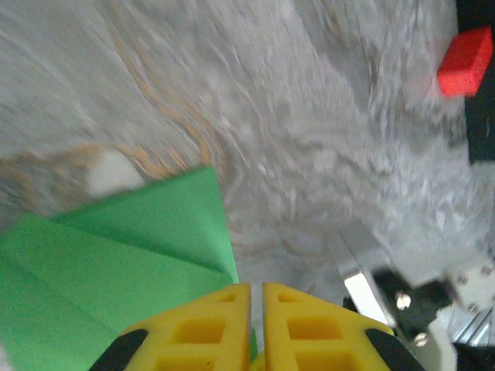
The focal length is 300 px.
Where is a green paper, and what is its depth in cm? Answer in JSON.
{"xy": [174, 218], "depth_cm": 13.7}
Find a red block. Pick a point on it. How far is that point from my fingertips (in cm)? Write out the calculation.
Where the fingertips would meet: at (255, 300), depth: about 9.3 cm
Red block: at (462, 69), depth: about 28.6 cm
Ahead = object depth - fingertip depth = 28.6 - 9.3 = 19.3 cm
Right of the fingertips: about 20.0 cm
Down from the fingertips: about -14.6 cm
Straight-line distance = sqrt(ahead^2 + right^2 + down^2) = sqrt(19.3^2 + 20.0^2 + (-14.6)^2) = 31.4 cm
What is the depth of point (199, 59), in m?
0.137
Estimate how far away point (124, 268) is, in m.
0.125
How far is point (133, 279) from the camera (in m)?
0.128
